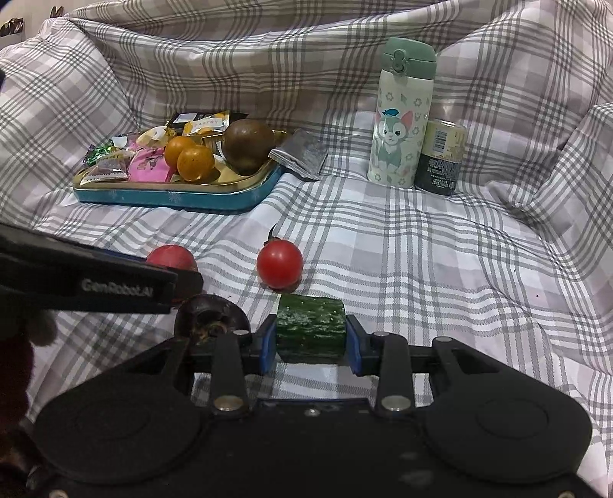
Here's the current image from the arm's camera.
<question>Is the cherry tomato at x=279, y=258 more than 2 cm in width? Write 1 for yes and 0 for no.</question>
<answer>1</answer>
<question>Tell me whether the dark fruit at x=248, y=140 has to head closer to the camera or farther from the camera to reach the cherry tomato at x=279, y=258.</question>
<answer>closer</answer>
<question>To place the cherry tomato at x=279, y=258 at the dark fruit at x=248, y=140, would a person move it down or up in the picture?</question>
<answer>up</answer>
